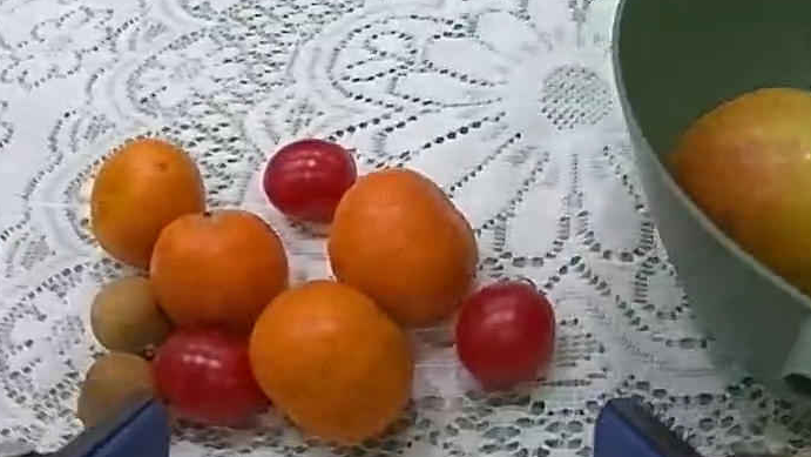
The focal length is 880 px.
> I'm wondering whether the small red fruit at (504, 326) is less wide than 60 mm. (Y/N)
Y
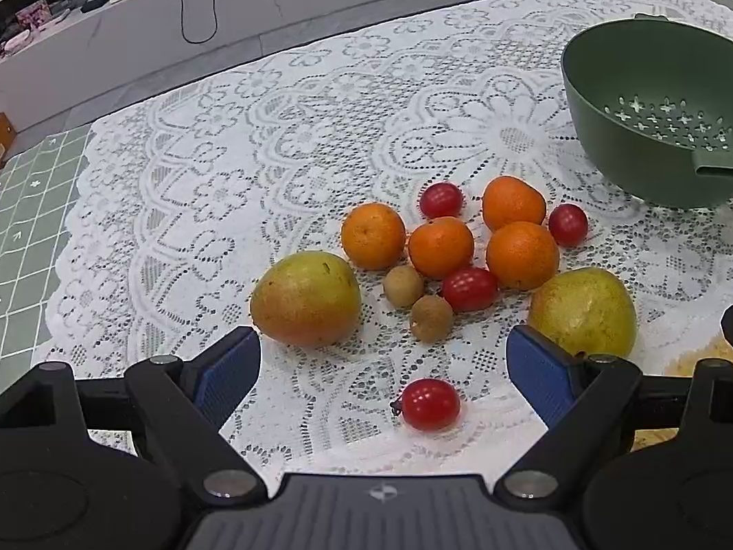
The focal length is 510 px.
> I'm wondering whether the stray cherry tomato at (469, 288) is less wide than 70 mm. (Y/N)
Y
